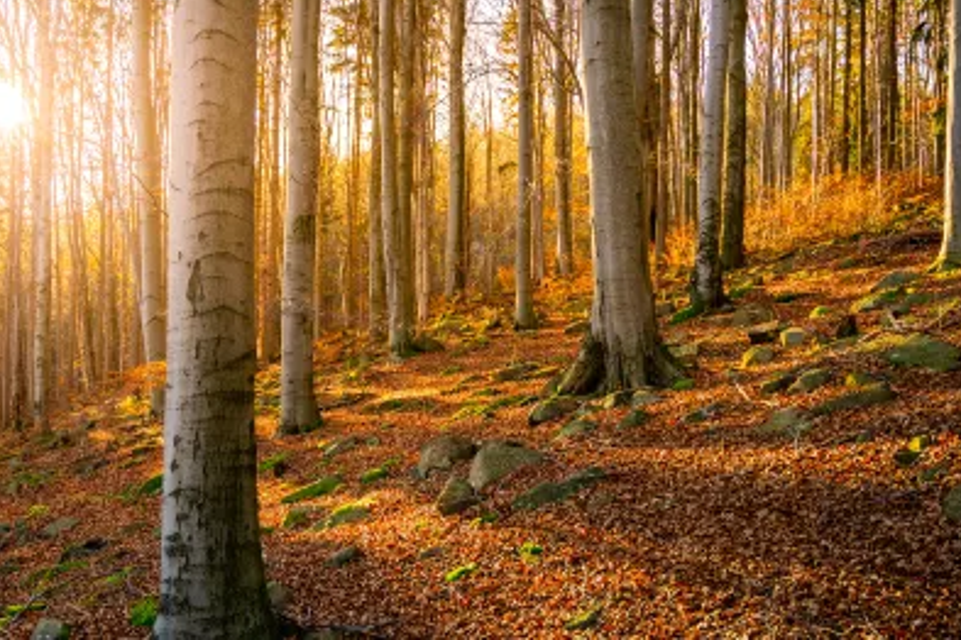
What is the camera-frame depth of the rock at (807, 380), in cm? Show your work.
Opposite edges: (789, 387), (831, 373)
Actual span across the view ≈ 31.5 cm
Apparent span = √((831 - 789)² + (387 - 373)²) = 44 px
Focal length ≈ 690 px
Distance from the camera = focal length × actual span / apparent span = 690 × 31.5 / 44 = 494.0 cm
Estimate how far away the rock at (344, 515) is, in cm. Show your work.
Opposite edges: (323, 523), (371, 511)
Actual span across the view ≈ 35.0 cm
Apparent span = √((371 - 323)² + (523 - 511)²) = 49 px
Distance from the camera = focal length × actual span / apparent span = 690 × 35.0 / 49 = 492.9 cm
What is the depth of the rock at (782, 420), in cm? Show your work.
Opposite edges: (761, 428), (809, 419)
Actual span across the view ≈ 30.1 cm
Apparent span = √((809 - 761)² + (428 - 419)²) = 49 px
Distance from the camera = focal length × actual span / apparent span = 690 × 30.1 / 49 = 423.9 cm
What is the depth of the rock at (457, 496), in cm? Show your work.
Opposite edges: (436, 499), (478, 499)
Actual span across the view ≈ 26.8 cm
Apparent span = 478 - 436 = 42 px
Distance from the camera = focal length × actual span / apparent span = 690 × 26.8 / 42 = 440.3 cm
